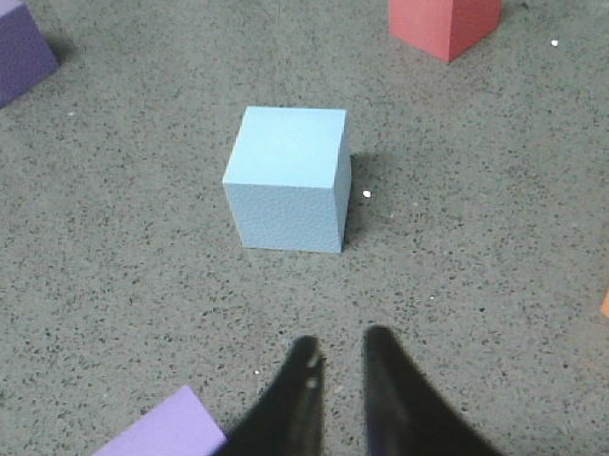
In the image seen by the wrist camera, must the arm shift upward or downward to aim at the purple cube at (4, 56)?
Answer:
Up.
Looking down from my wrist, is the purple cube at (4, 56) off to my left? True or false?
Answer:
True.
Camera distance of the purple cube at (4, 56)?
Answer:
Approximately 0.449 m.
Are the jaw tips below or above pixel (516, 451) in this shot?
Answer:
Above.
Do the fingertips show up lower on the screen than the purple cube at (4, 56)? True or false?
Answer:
True.
